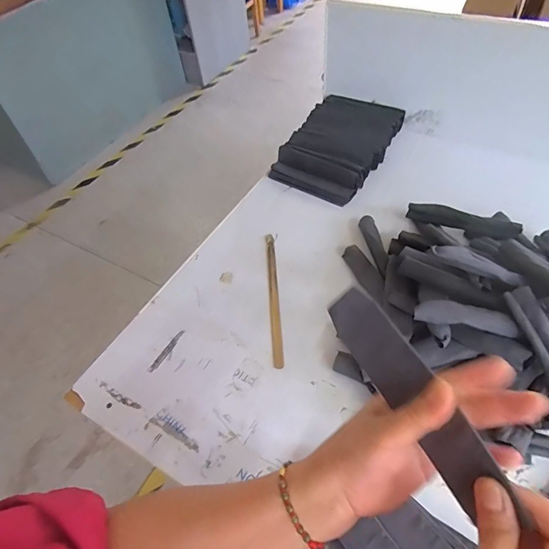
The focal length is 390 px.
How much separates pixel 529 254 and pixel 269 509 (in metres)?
0.469

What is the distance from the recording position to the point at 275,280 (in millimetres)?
698

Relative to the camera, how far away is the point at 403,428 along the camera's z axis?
0.270m

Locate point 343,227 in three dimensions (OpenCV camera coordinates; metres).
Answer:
(0.134, -0.092, 0.765)

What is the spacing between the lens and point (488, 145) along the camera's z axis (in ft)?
2.893

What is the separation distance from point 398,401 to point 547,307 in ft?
1.058

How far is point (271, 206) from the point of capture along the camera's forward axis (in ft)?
2.627

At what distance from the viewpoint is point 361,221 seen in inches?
29.75

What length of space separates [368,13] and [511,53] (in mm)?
299

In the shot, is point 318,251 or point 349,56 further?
point 349,56

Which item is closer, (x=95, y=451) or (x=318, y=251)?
(x=318, y=251)

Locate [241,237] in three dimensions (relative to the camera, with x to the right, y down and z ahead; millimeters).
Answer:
(-63, -70, 757)

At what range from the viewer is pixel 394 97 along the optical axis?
0.911 metres

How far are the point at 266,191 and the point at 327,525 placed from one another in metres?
0.642

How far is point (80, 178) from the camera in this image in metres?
2.296

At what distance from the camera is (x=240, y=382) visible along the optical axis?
0.584 meters

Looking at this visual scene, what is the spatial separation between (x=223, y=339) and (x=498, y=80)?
2.526ft

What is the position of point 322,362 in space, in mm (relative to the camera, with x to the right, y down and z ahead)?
(72, 131, 586)

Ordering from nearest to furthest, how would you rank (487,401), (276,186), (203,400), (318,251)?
(487,401) → (203,400) → (318,251) → (276,186)

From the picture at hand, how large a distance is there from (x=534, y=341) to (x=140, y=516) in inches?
18.59

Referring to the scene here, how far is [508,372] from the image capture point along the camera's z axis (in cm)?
26.1

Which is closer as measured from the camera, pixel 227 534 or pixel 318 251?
pixel 227 534

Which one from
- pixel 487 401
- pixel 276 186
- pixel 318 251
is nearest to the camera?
pixel 487 401
